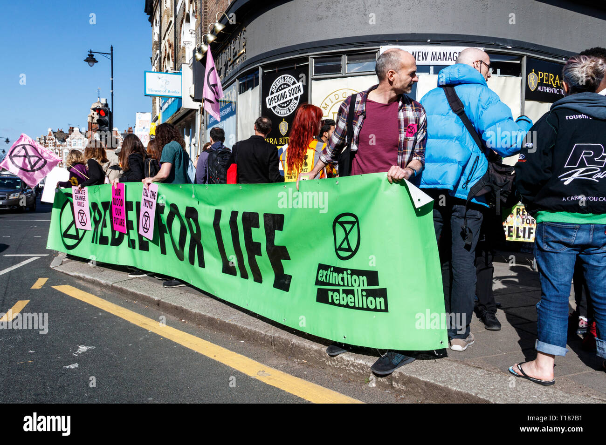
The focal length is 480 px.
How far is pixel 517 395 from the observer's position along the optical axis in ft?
8.47

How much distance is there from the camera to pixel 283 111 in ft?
33.2

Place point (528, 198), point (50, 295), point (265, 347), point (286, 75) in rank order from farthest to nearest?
point (286, 75)
point (50, 295)
point (265, 347)
point (528, 198)

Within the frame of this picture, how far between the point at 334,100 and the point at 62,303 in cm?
610

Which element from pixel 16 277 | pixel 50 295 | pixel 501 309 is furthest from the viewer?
pixel 16 277

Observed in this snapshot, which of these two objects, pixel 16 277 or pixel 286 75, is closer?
pixel 16 277

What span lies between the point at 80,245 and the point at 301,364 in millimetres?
5075

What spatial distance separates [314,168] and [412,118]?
2.66 ft

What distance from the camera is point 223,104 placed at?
13.6 metres

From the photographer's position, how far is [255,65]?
10.5m

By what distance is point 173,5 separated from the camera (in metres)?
23.1

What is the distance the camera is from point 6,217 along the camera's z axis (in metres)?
18.4

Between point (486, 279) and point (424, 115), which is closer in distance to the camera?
point (424, 115)

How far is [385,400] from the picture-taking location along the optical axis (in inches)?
112

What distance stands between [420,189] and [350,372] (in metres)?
1.36

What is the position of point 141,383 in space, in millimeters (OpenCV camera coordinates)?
(-1041, 1038, 3070)

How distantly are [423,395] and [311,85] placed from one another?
7.56 metres

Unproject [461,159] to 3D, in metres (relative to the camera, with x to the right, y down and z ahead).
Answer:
(1.08, -0.43, 3.26)

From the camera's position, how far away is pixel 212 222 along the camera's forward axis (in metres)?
4.71

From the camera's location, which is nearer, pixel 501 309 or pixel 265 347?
pixel 265 347

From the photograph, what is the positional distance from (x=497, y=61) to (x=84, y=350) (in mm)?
8144

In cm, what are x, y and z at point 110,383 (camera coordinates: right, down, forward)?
(-124, 104, 307)

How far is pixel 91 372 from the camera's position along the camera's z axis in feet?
10.7
